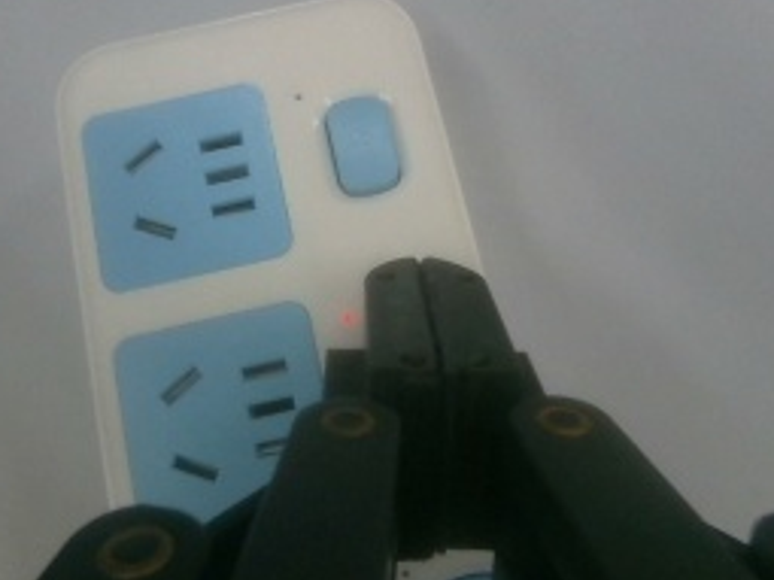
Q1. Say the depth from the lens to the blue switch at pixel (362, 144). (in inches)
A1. 4.6 inches.

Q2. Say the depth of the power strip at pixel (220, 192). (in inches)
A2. 4.6 inches.

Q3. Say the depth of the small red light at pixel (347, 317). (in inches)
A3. 4.4 inches.

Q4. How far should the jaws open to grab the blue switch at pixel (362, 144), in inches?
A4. Best guess: 0.4 inches.

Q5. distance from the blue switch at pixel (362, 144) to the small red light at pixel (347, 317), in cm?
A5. 3.1 centimeters

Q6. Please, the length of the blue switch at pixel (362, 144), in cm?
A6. Roughly 1.8 centimeters at its longest.

